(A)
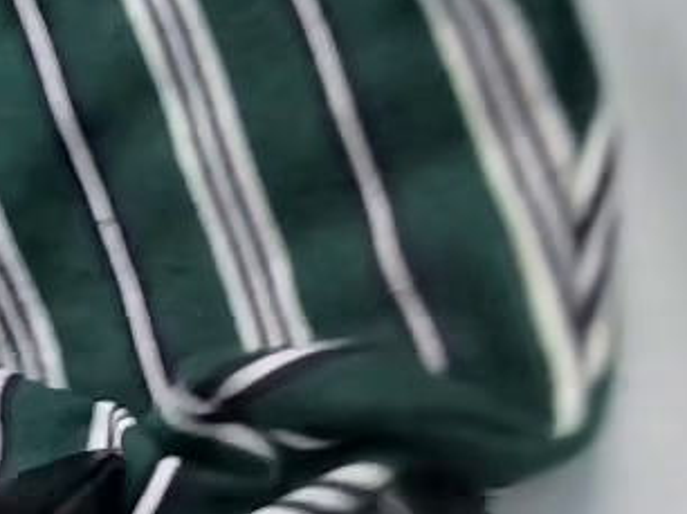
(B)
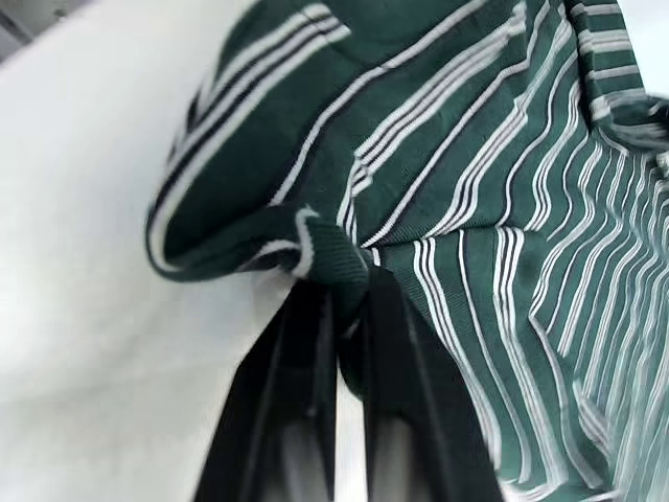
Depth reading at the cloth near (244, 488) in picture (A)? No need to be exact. ~8 centimetres.
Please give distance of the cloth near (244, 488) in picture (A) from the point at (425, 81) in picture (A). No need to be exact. ~7 centimetres.
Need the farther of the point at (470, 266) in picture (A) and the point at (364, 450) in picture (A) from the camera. The point at (470, 266) in picture (A).
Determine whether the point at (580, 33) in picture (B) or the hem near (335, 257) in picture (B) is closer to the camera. The hem near (335, 257) in picture (B).
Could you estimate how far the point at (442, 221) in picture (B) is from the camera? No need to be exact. ~13 centimetres.
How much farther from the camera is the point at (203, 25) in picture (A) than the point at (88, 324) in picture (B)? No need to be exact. 3 centimetres.
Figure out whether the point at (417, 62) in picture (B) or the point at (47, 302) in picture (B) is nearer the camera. The point at (47, 302) in picture (B).
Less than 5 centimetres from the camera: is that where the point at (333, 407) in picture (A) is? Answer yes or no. No.
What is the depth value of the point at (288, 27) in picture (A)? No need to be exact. ~12 centimetres.
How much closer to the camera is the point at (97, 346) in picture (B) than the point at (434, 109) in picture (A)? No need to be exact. 2 centimetres.
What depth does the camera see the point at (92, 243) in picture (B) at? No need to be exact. ~9 centimetres.
